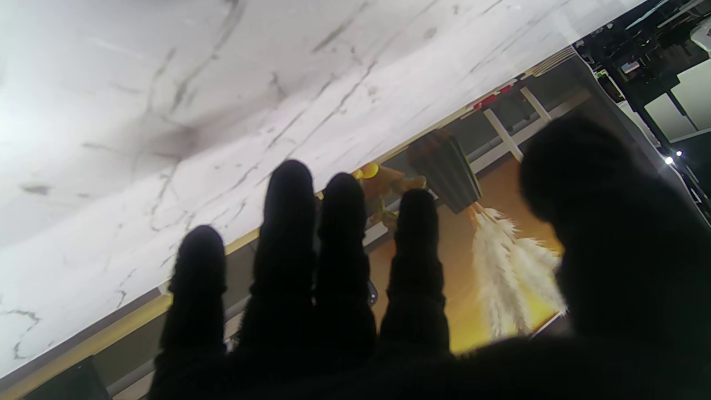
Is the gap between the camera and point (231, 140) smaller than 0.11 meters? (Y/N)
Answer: N
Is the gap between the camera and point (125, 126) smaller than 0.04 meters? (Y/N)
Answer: N
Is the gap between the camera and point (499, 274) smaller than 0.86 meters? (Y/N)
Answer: Y
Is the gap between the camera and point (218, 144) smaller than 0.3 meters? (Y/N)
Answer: Y
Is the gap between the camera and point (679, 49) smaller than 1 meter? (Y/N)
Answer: N
